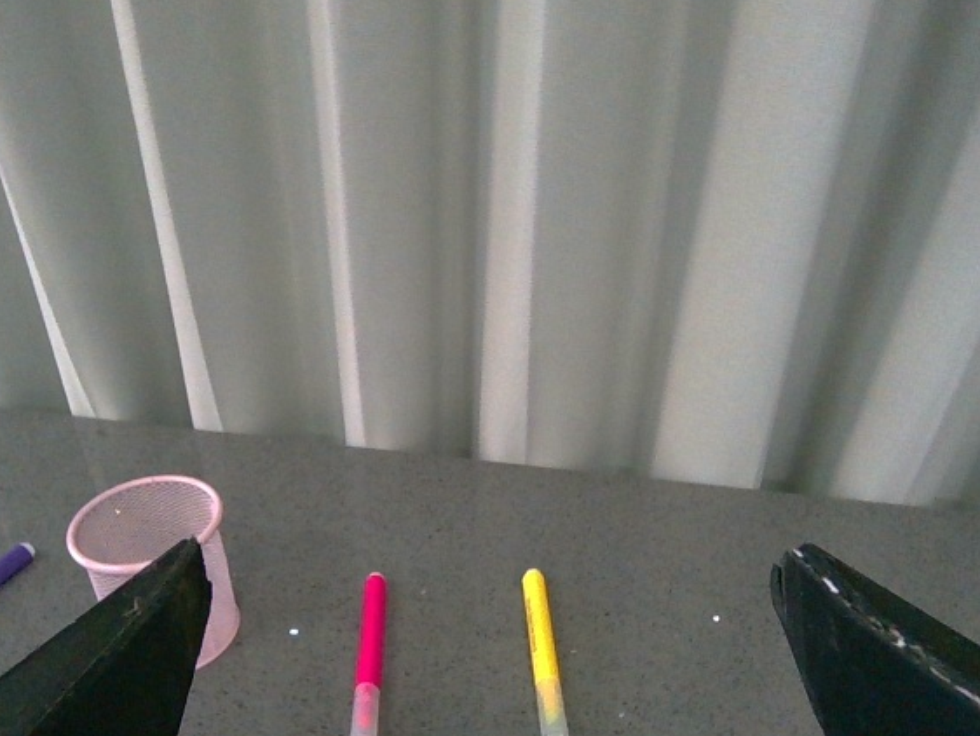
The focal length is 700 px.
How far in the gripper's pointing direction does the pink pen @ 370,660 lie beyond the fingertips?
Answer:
About 22.4 cm along the axis.
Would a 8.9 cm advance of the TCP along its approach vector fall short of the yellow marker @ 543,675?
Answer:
yep
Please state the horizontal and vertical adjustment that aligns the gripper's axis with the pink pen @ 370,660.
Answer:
It's 4.3 cm to the left and 28.8 cm down in the gripper's frame.
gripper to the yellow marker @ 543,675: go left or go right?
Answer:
It's right for the yellow marker @ 543,675.
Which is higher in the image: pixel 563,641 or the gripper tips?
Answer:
In the image, the gripper tips appear higher than pixel 563,641.
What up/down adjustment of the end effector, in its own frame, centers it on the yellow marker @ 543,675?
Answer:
You'd move 28.9 cm down.
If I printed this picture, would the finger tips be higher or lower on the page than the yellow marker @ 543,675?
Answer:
The finger tips are higher in the picture.
